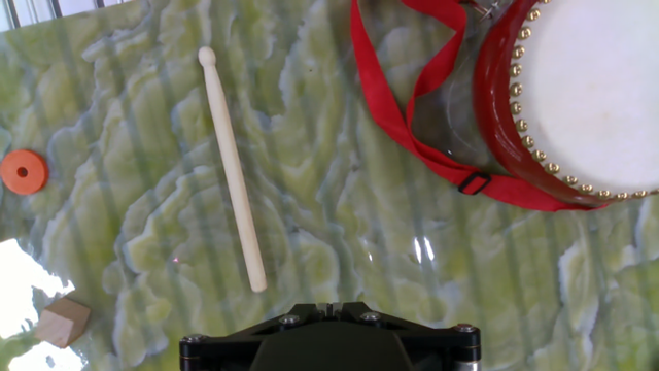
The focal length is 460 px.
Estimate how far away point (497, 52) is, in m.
0.35
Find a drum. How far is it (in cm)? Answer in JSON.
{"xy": [566, 87], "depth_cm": 31.6}
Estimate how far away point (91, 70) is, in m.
0.43
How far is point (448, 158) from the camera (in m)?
0.41
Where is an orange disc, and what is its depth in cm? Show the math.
Position in the image: (24, 166)
Opposite edges: (24, 149), (24, 194)
Span in the image = 194 - 149 = 45 px
Physical span ~ 4.1 cm
Distance from the camera = focal length * physical span / span in the image = 460 * 4.1 / 45 = 41.9 cm
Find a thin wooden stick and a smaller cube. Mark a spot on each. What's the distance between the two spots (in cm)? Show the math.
Thin wooden stick: at (207, 56), depth ~ 41.4 cm
Smaller cube: at (65, 314), depth ~ 43.0 cm
Offset in the image plane ~ 27.0 cm
Depth offset = 43.0 - 41.4 = 1.6 cm
Straight-line distance = sqrt(offset in the image plane**2 + depth offset**2) = sqrt(27.0**2 + 1.6**2) = 27.0 cm
